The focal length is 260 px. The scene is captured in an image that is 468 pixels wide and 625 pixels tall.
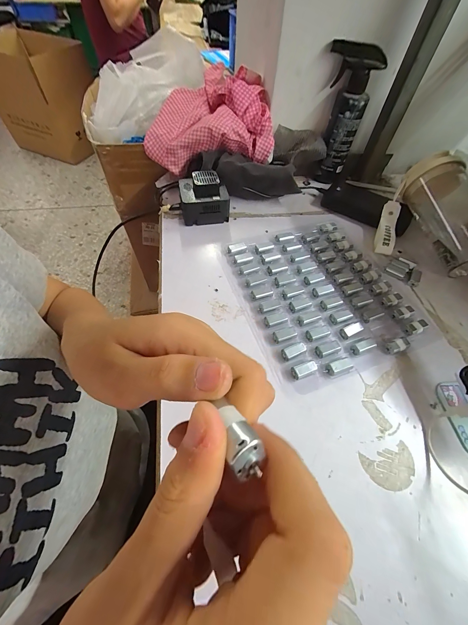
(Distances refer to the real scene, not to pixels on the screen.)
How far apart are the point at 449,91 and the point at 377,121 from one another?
14.9cm

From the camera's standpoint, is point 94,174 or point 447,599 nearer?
point 447,599

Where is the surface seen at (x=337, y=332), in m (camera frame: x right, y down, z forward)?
(0.134, 0.026, 0.335)

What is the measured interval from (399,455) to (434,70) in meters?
0.61

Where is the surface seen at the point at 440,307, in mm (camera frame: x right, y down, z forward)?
(298, -7, 374)

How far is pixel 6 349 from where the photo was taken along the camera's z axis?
0.19 meters

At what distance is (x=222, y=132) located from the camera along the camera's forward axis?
445 mm

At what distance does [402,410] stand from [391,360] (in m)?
0.06

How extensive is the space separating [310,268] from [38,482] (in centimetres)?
38.0

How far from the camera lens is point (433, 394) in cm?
30.2

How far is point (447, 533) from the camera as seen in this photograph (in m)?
0.23

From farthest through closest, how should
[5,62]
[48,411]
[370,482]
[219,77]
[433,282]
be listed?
[5,62]
[219,77]
[433,282]
[370,482]
[48,411]

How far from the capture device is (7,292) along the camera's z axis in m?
0.20

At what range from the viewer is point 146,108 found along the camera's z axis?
1.701ft

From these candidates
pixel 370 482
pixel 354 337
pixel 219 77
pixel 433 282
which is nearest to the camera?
pixel 370 482

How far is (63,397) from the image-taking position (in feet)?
0.72

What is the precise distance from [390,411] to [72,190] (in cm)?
201.6

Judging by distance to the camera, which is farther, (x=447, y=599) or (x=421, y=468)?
(x=421, y=468)

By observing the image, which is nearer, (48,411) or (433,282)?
(48,411)

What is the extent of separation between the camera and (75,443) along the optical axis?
0.24 metres

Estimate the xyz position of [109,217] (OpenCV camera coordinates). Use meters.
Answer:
(-0.734, -0.561, 1.532)

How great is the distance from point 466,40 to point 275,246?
1.475 ft

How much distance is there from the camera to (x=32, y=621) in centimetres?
29.4
